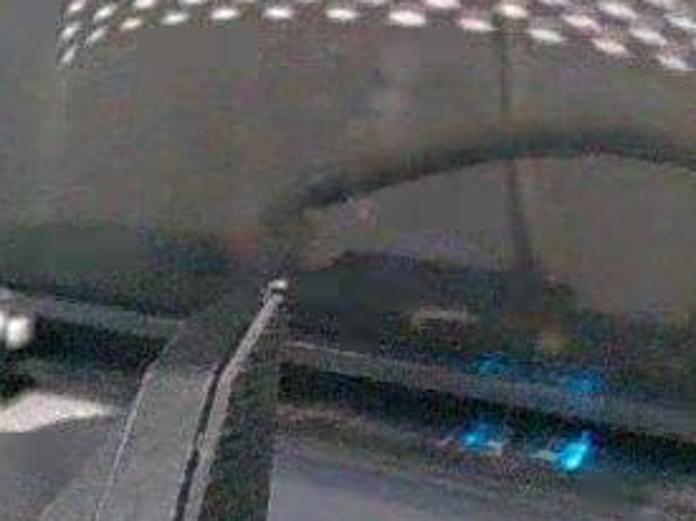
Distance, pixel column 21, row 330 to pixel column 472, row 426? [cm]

18.2

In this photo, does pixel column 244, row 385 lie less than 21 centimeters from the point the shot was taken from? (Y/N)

Y.

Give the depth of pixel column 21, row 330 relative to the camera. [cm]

41.1

